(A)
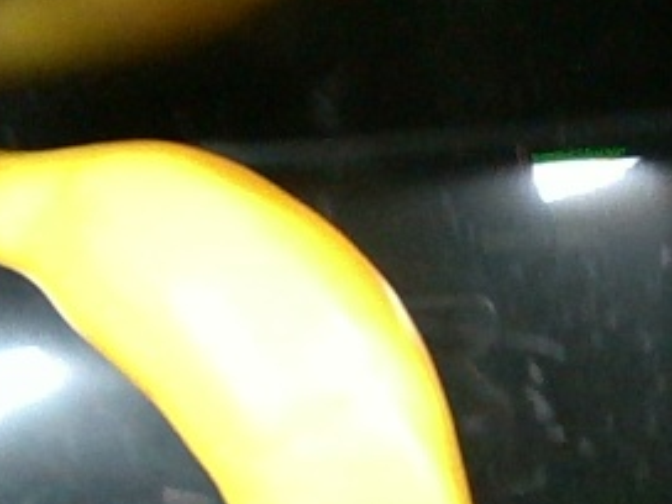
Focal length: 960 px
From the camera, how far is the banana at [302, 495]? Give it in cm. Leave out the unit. 13.2
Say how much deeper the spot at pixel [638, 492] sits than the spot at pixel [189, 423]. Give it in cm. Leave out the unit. 4.8
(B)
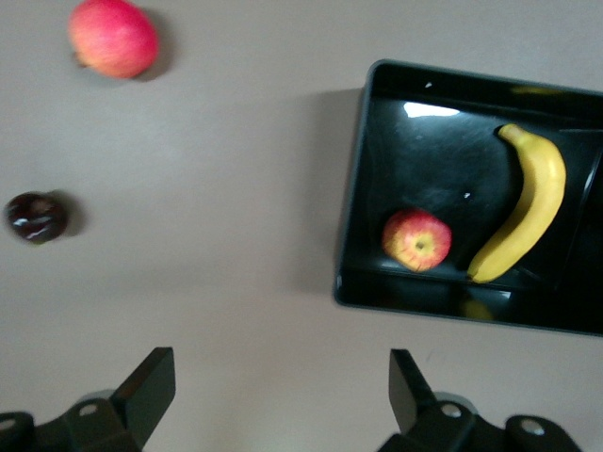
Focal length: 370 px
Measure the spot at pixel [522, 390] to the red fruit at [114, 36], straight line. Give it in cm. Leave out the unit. 67.0
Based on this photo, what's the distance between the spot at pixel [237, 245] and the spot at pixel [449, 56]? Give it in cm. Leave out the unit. 33.7
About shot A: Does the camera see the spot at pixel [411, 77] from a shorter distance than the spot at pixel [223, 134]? yes
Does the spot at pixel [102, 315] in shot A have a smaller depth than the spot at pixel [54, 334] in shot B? yes
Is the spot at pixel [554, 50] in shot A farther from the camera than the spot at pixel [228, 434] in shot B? no
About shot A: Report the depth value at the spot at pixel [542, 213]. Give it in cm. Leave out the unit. 19.2
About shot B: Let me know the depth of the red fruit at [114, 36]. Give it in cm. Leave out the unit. 34.7
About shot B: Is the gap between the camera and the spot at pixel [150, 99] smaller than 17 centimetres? no
